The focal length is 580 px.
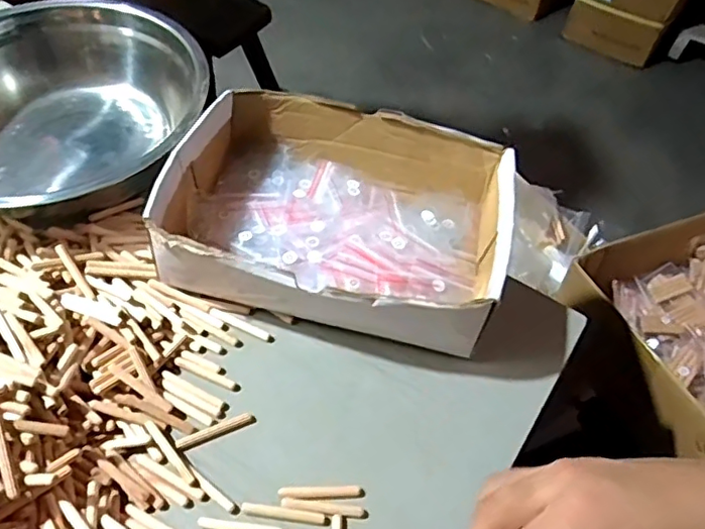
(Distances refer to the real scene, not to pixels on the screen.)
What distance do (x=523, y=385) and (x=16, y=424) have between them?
1.048 feet

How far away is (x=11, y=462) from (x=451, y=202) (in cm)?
36.7

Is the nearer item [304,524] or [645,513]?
[645,513]

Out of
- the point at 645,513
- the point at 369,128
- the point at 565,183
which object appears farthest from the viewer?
the point at 565,183

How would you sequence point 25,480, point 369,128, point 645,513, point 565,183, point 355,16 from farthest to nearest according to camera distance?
point 355,16, point 565,183, point 369,128, point 25,480, point 645,513

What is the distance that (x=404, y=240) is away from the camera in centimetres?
45.4

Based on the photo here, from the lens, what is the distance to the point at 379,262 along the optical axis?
1.435 ft

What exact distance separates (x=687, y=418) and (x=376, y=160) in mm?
373

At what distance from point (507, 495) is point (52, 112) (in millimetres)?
505

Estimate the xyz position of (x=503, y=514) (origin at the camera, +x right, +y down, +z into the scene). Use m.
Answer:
(0.076, 0.125, 0.294)

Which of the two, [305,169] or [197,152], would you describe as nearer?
[197,152]

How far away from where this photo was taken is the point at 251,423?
0.380m

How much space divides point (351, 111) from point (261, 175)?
92mm

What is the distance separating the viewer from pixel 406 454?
37.5cm

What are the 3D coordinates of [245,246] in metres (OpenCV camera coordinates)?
(-0.082, -0.014, 0.441)

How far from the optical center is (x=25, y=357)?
1.161 ft

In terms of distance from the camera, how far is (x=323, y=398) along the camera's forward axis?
1.298 ft

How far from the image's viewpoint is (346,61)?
2.090 meters

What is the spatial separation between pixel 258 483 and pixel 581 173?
1.582m

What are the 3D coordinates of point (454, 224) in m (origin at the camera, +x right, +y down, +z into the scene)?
(0.084, -0.033, 0.483)

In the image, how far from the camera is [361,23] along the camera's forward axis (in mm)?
2036

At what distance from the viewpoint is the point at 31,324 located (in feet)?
1.204

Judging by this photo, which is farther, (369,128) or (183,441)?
(369,128)
